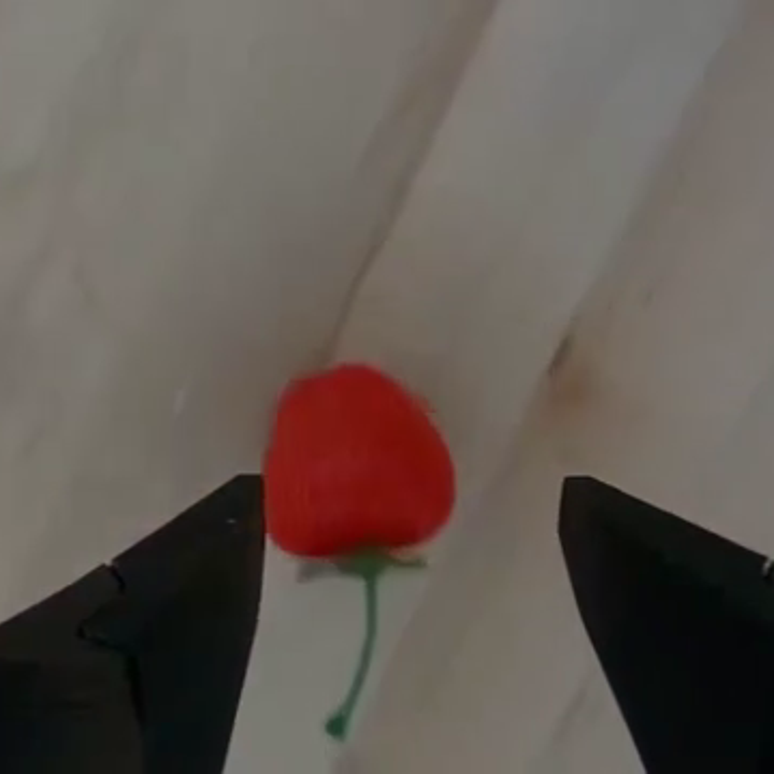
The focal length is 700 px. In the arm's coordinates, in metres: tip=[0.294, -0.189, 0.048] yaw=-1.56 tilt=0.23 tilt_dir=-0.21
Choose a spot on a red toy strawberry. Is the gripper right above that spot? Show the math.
Red toy strawberry: pixel (357, 461)
Where the gripper would land: (396, 473)
Error right in the picture ≈ -0.007 m
Error up in the picture ≈ 0.002 m
Picture right, in the arm's axes = (cos(yaw), sin(yaw)) = (cos(-1.56), sin(-1.56)) = (0.011, -1.000)
Picture up, in the arm's axes = (-sin(yaw), cos(yaw)) = (1.000, 0.011)
Move = error right × picture right + error up × picture up = -0.007 × (0.011, -1.000) + 0.002 × (1.000, 0.011) = (0.002, 0.007) m
New position = tip + move = (0.294, -0.189) + (0.002, 0.007) = (0.296, -0.182) m
Length of the move = √(0.002² + 0.007²) = 0.007 m
Lined up (within 0.02 m)? 0.007 < 0.02, so yes
